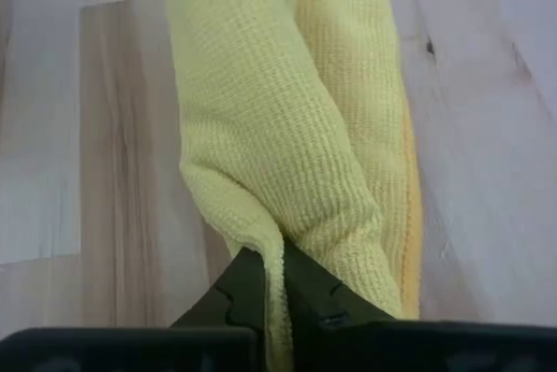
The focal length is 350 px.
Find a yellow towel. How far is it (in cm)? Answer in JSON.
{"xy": [298, 165], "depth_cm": 9.6}
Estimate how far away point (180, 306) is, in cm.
11.0
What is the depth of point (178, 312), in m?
0.109
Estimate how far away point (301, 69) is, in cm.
10.2
